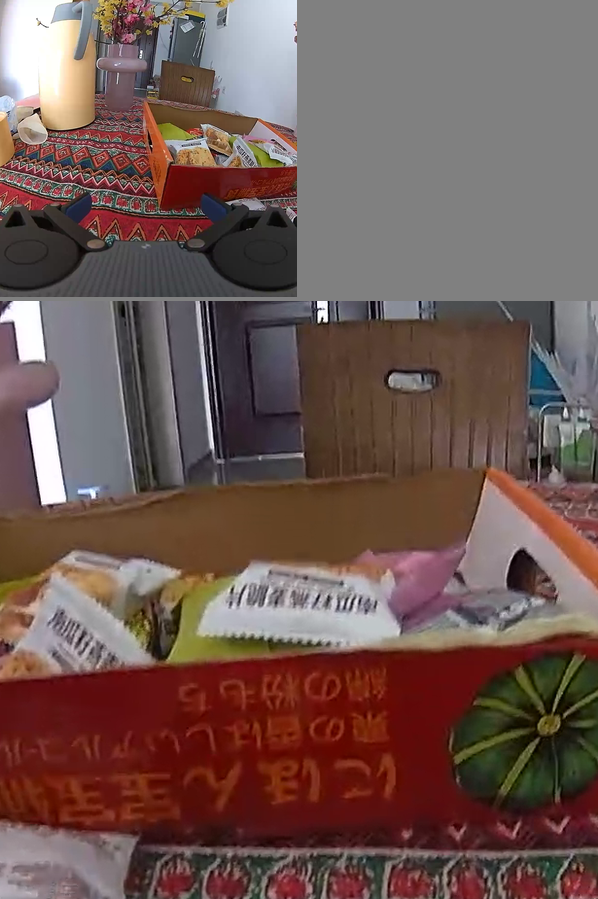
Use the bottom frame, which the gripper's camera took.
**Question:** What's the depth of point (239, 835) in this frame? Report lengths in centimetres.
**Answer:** 23.0

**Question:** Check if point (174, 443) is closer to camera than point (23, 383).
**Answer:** no

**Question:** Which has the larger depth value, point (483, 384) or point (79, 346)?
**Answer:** point (79, 346)

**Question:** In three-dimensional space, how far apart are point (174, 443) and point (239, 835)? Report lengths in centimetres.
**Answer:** 385.7

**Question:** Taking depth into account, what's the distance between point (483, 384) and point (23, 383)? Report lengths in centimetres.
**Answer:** 83.4

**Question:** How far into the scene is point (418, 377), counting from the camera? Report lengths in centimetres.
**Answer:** 119.1

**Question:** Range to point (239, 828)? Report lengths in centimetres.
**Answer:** 22.3

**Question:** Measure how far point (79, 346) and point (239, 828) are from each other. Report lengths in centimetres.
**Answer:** 316.2

